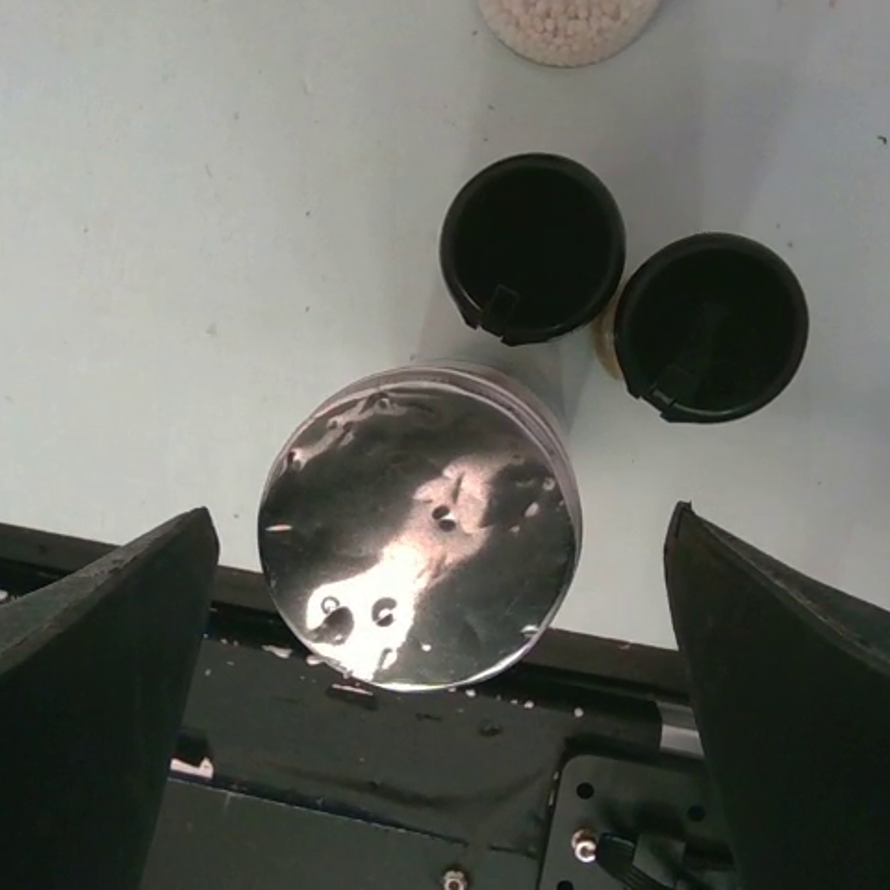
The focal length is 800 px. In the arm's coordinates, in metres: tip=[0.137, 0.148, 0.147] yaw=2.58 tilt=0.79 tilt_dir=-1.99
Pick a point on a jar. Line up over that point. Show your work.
Jar: at (421, 529)
Going straight down, the gripper lands at: (437, 535)
Gap right in the image ≈ -0.002 m
Gap up in the image ≈ 0.003 m
Image right, in the arm's axes = (cos(yaw), sin(yaw)) = (cos(2.58), sin(2.58)) = (-0.846, 0.533)
Image up, in the arm's axes = (-sin(yaw), cos(yaw)) = (-0.533, -0.846)
Move = gap right × image right + gap up × image up = -0.002 × (-0.846, 0.533) + 0.003 × (-0.533, -0.846) = (0.000, -0.004) m
Goal = tip + move = (0.137, 0.148) + (0.000, -0.004) = (0.137, 0.144) m
Distance to move = √(0.000² + (-0.004)²) = 0.004 m
Lined up already (within 0.02 m)? 0.004 < 0.02, so yes
